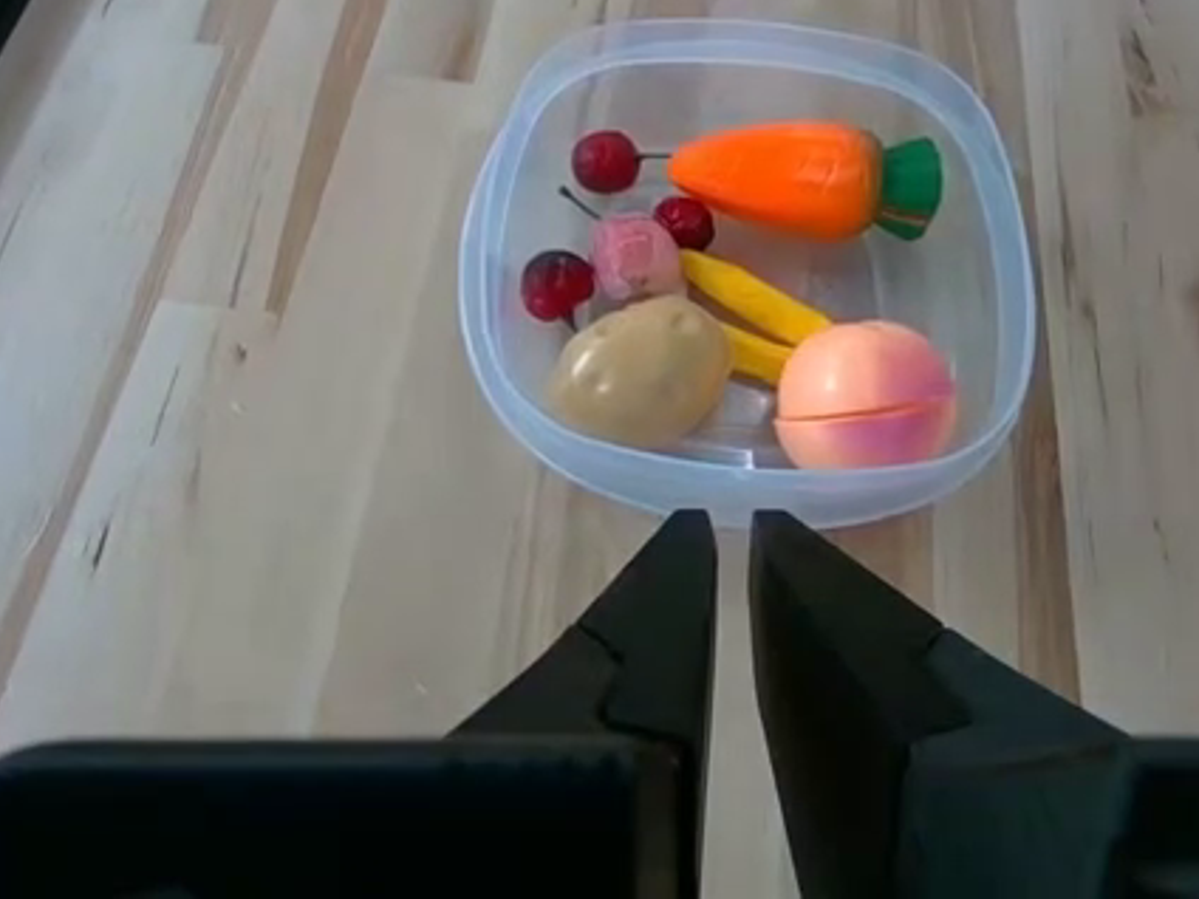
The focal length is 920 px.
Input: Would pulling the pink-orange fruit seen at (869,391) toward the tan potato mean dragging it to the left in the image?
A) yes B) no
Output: A) yes
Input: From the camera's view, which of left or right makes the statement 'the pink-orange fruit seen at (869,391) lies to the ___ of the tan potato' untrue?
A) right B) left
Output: B) left
